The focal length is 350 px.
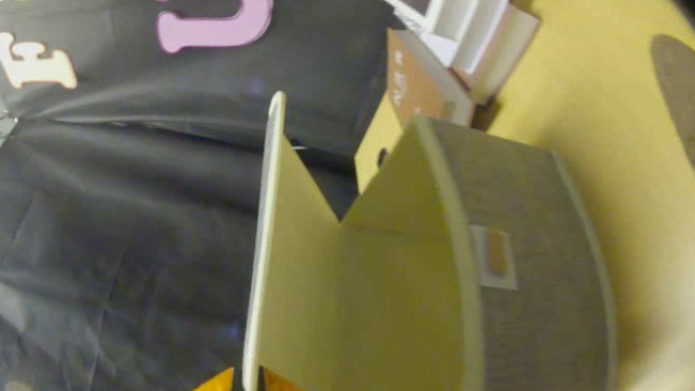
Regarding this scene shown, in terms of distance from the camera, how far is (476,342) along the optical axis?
15.2 centimetres

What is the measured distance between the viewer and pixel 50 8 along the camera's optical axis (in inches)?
22.94

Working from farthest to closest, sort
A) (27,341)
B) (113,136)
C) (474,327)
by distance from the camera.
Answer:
1. (113,136)
2. (27,341)
3. (474,327)

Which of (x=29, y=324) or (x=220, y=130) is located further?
(x=220, y=130)

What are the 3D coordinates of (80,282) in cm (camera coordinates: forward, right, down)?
(69.7, -69.0, 25.4)

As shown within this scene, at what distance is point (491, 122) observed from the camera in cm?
43.5

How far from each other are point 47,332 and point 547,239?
1.051 metres

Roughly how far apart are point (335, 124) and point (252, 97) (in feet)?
0.842

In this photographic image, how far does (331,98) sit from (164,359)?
0.899m

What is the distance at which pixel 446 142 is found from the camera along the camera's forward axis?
9.39 inches

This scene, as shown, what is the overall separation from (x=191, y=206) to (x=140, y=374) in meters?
0.536

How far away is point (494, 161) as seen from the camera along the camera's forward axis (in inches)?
9.65

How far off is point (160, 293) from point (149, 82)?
2.318ft

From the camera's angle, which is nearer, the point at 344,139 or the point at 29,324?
the point at 29,324

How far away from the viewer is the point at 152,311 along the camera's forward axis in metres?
0.716

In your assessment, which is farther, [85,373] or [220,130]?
[220,130]

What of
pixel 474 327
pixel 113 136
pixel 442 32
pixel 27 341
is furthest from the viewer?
pixel 113 136

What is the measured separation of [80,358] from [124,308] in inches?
8.15

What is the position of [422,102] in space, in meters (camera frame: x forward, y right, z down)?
(0.496, 0.116, -0.157)

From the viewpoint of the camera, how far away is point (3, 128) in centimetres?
94.3

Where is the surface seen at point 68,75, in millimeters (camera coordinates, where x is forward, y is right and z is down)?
(807, -845, -494)

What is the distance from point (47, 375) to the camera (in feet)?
1.752

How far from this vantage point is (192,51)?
80.9 centimetres
